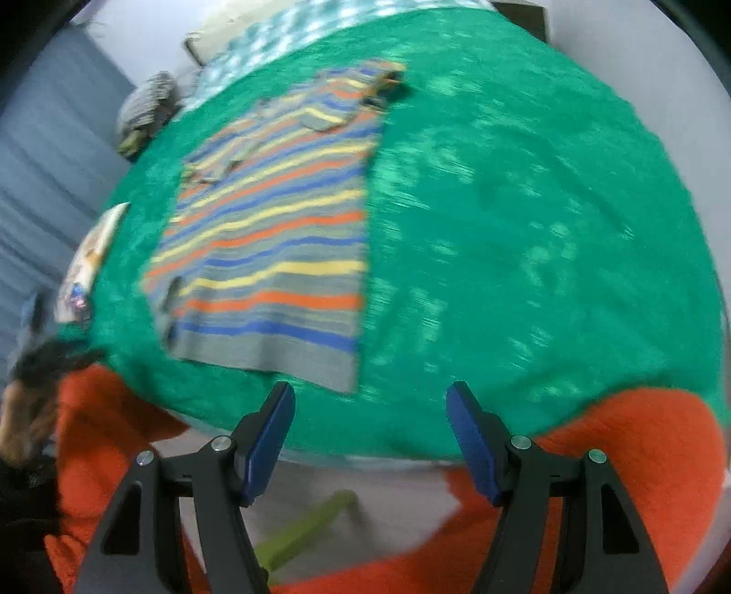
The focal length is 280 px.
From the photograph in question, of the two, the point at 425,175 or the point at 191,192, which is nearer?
the point at 425,175

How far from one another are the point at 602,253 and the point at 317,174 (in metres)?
0.27

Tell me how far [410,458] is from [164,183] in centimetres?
71.6

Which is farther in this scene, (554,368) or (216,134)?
(216,134)

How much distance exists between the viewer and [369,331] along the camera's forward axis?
0.20 meters

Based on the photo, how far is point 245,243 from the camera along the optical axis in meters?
0.26

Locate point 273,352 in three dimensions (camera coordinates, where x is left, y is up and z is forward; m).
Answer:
(0.077, -0.030, 0.219)

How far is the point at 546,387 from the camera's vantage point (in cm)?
15.6

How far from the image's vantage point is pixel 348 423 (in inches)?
8.01

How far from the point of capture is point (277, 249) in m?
0.24

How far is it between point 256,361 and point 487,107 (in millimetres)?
347

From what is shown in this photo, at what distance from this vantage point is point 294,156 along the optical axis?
29.4 cm

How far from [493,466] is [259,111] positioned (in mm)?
603

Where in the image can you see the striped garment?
(273, 238)

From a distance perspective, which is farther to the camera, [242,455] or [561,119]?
[561,119]

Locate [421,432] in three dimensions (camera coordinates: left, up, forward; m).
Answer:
(-0.038, -0.084, 0.187)

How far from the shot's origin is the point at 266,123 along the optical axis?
36.7 cm

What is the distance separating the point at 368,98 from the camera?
289 mm

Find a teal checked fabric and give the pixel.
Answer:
(292, 27)
